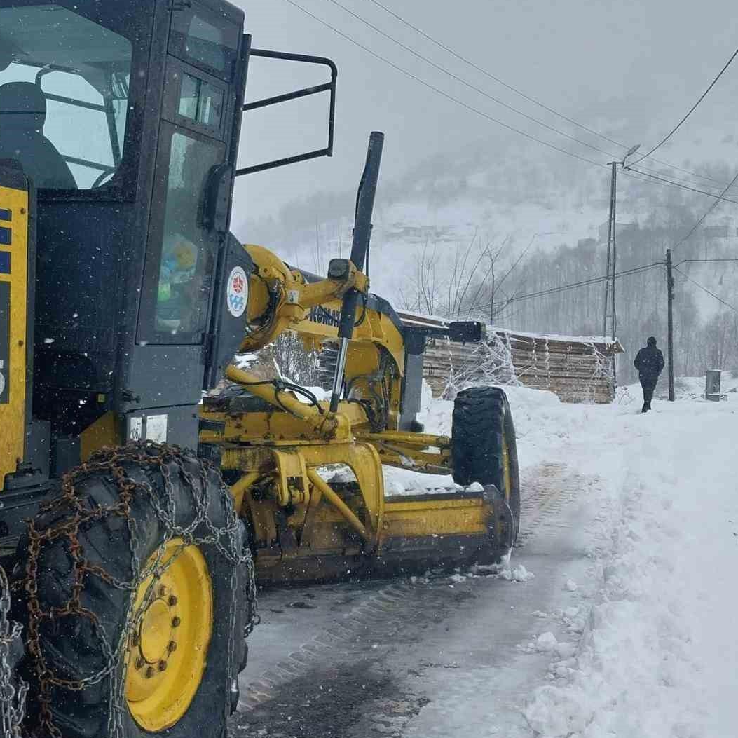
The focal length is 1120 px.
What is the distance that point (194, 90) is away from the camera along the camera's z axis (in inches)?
179

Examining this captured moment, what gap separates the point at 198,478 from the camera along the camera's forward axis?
402cm

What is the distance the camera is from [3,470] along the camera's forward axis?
150 inches

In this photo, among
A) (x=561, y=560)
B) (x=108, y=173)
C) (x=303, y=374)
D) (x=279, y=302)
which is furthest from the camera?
(x=303, y=374)

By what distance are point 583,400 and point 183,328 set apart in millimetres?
27467

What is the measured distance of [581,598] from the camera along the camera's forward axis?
6.97 m

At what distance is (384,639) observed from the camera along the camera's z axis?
609 cm

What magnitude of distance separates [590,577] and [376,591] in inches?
57.7

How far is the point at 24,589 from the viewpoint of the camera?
3.34 metres

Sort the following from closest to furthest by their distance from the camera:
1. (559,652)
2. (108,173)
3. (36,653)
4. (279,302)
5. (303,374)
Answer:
(36,653) < (108,173) < (559,652) < (279,302) < (303,374)

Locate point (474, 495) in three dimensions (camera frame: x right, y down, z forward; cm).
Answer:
(69, 83, 742)

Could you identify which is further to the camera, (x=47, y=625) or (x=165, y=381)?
(x=165, y=381)

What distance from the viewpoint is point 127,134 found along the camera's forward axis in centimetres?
429

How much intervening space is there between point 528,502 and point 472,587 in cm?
353

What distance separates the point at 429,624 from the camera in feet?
21.1

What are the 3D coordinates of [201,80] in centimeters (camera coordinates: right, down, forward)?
(-69, -119, 460)

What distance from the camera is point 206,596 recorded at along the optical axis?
4.17 meters

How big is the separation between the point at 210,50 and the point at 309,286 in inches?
115

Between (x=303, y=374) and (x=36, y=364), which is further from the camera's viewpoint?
(x=303, y=374)

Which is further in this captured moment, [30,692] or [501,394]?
[501,394]

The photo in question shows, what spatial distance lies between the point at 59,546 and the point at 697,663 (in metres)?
3.00

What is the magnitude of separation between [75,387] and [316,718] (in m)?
1.76

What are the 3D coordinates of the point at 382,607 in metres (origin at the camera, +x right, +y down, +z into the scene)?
(0.08, 1.42, 6.76)
